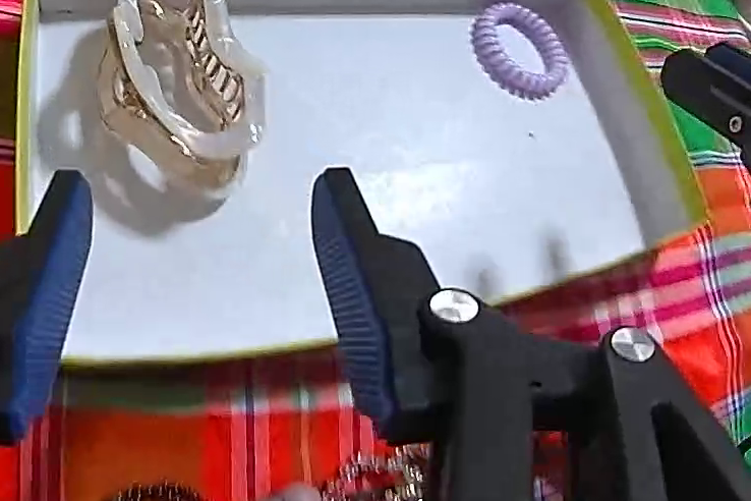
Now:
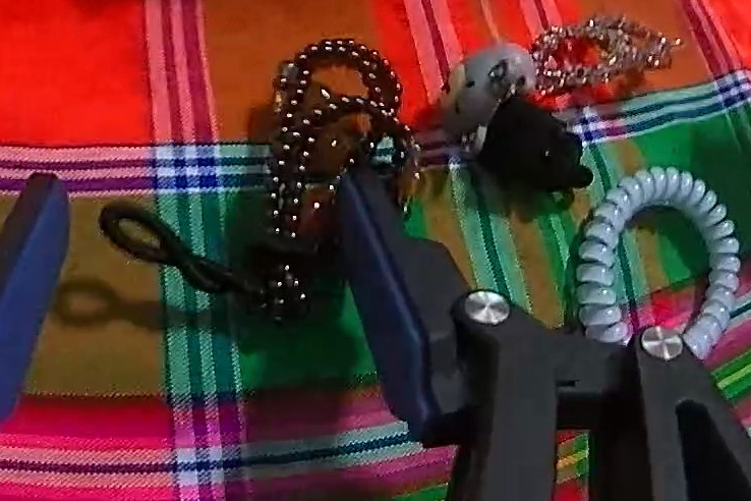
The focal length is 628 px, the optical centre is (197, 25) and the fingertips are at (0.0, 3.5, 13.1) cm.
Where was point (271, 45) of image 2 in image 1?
[113, 476]
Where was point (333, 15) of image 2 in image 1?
[168, 452]
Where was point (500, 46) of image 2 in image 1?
[297, 487]
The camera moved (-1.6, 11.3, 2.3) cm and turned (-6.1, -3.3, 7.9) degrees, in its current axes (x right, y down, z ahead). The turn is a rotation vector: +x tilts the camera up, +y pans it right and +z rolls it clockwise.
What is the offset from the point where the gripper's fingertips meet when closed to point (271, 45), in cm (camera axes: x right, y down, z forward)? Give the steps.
Same point in image 1: (113, 476)
Lens distortion: too large to triangulate
Depth by eye ≈ 14.7 cm
Right of the camera = (x − centre x) × depth / focal length = (271 − 197) × 14.7 / 628 = 1.7 cm
Down from the camera = (y − centre y) × depth / focal length = (45 − 25) × 14.7 / 628 = 0.5 cm
From the fingertips = (right, down, depth) − fingertips = (1.7, 0.5, 14.7) − (0.0, 3.5, 13.1) = (1.7, -3.0, 1.6) cm
Between the fingers? no
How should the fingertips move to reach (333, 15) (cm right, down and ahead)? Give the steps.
Same point in image 1: (168, 452)
Lens distortion: too large to triangulate
Depth by eye ≈ 15.2 cm
Right of the camera = (x − centre x) × depth / focal length = (333 − 197) × 15.2 / 628 = 3.3 cm
Down from the camera = (y − centre y) × depth / focal length = (15 − 25) × 15.2 / 628 = -0.2 cm
From the fingertips = (right, down, depth) − fingertips = (3.3, -0.2, 15.2) − (0.0, 3.5, 13.1) = (3.3, -3.7, 2.1) cm
Between the fingers? no
